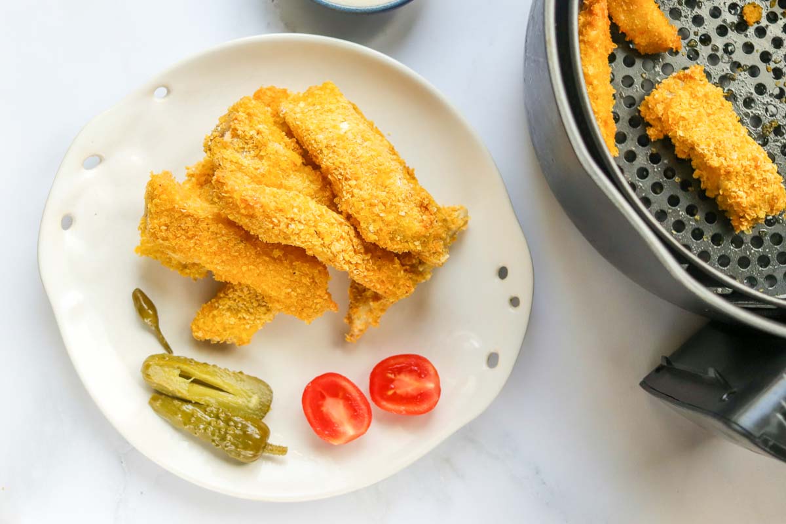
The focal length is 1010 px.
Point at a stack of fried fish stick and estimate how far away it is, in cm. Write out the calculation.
Position in the image: (297, 215)
Opposite edges: (141, 221), (464, 212)
Apparent size = √((464 − 141)² + (221 − 212)²) = 323 px
Physical size ≈ 17.1 cm
Distance from the camera = focal length × physical size ÷ apparent size = 1010 × 17.1 ÷ 323 = 53.5 cm
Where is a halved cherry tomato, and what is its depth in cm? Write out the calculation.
Position in the image: (335, 409)
Opposite edges: (312, 380), (360, 435)
Apparent size = √((360 − 312)² + (435 − 380)²) = 73 px
Physical size ≈ 4.0 cm
Distance from the camera = focal length × physical size ÷ apparent size = 1010 × 4.0 ÷ 73 = 55.3 cm
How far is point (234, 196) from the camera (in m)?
0.514
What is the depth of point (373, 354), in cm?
57.9
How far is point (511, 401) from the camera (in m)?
0.593
